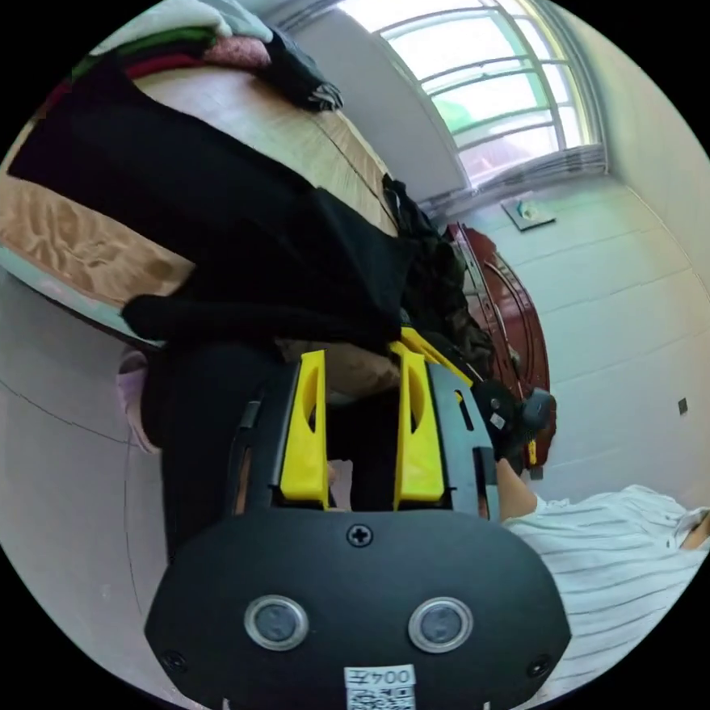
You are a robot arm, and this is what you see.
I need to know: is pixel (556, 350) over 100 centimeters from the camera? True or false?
True
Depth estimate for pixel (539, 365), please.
About 151.7 centimeters
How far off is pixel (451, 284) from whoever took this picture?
About 99.2 centimeters
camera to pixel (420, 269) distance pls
About 106.3 centimeters
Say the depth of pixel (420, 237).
About 113.8 centimeters
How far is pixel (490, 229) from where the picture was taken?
About 232.2 centimeters
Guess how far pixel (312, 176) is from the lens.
About 52.9 centimeters
